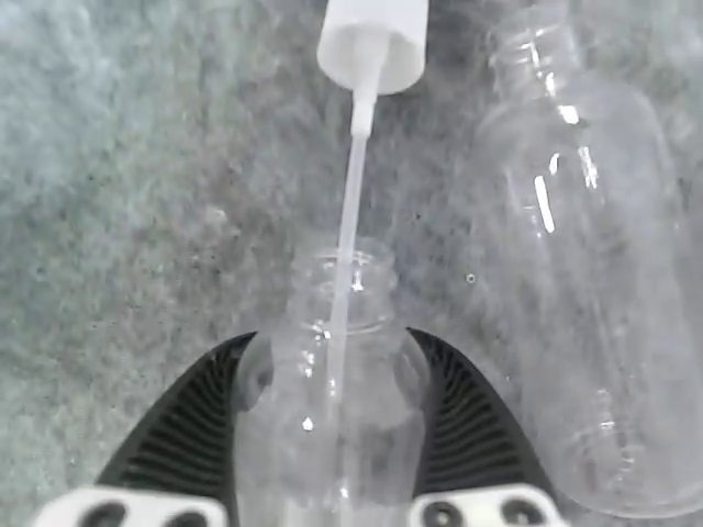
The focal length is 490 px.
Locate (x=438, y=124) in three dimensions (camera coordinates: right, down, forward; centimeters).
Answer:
(2.1, -3.7, 13.3)

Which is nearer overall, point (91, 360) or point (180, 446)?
point (180, 446)

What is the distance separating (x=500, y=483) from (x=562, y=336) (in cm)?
6.7

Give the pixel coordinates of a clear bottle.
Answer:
[335,373]

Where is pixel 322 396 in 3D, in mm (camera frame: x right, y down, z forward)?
(-9, 32, 118)

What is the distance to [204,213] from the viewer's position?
0.133 metres

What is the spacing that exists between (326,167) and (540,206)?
5.9cm

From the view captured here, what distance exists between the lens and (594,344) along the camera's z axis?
14.0 cm

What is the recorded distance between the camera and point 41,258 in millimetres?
133

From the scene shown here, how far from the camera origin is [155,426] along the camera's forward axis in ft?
0.295

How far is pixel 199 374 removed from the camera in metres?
0.106

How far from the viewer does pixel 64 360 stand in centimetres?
13.6

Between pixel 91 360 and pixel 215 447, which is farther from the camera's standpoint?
pixel 91 360

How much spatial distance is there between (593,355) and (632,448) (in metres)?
0.030

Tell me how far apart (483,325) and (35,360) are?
12.4 cm

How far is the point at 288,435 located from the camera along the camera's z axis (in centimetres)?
11.4

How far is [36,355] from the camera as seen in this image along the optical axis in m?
0.136
